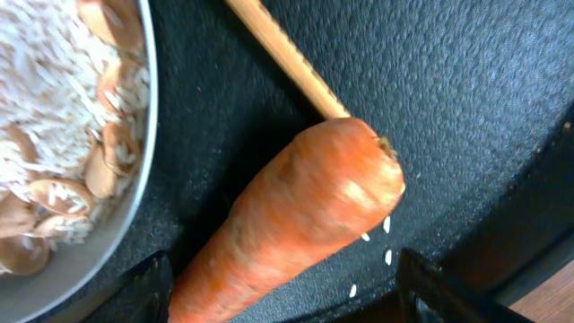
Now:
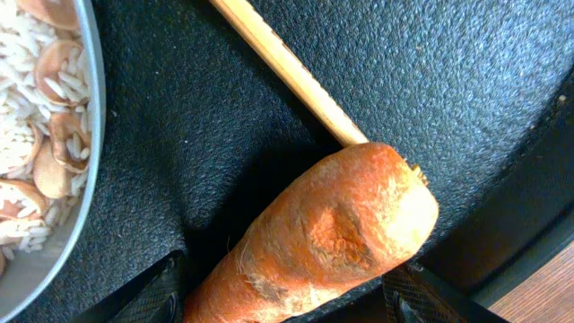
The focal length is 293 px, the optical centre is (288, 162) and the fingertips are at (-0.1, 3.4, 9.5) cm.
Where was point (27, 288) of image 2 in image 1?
[70, 281]
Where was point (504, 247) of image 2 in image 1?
[512, 259]
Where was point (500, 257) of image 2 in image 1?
[510, 268]
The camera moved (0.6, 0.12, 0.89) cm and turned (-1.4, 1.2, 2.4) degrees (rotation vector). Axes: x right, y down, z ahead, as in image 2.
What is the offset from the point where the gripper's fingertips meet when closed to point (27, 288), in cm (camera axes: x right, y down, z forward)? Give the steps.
Same point in image 1: (70, 281)
Lens distortion: small
Without the rotation = (70, 281) rotated by (1.4, -1.2, -2.4) degrees = (68, 284)
Shift in x = 68 - 27 = 41 px
Pixels from centre = 68 - 288 = -220 px
Depth = (focal length · move right - pixels from centre · move ahead) / shift = (293 · 0.6 - (-220) · 0.89) / 41 = (175.8 - (-195.8)) / 41 = 371.6 / 41 = 9.1 cm
Right of the camera ≈ -8.2 cm
Down from the camera ≈ 4.0 cm
From the fingertips = (right, down, depth) - fingertips = (-8.2, 4.0, 9.1) - (-0.1, 3.4, 9.5) = (-8.1, 0.6, -0.4) cm
Between the fingers? no
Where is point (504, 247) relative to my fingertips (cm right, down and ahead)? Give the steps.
Same point in image 1: (512, 259)
Lens distortion: small
Without the rotation = (512, 259) rotated by (1.4, -1.2, -2.4) degrees = (504, 241)
Shift in y = 241 - 247 = -6 px, too small to triangulate
Depth by eye ≈ 10.1 cm
Right of the camera ≈ 7.6 cm
Down from the camera ≈ 3.0 cm
From the fingertips = (right, down, depth) - fingertips = (7.6, 3.0, 10.1) - (-0.1, 3.4, 9.5) = (7.7, -0.4, 0.6) cm
Between the fingers? no
